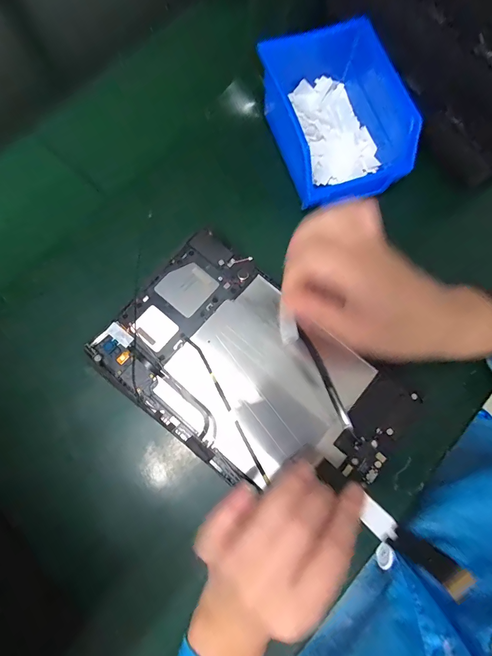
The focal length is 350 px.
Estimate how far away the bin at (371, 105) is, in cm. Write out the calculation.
Endpoints: (328, 26), (370, 196)
Actual span ≈ 16.8 cm
Span in pixels = √((370 − 328)² + (196 − 26)²) = 175 px
Depth = focal length × actual span ÷ span in pixels = 350 × 16.8 ÷ 175 = 33.6 cm
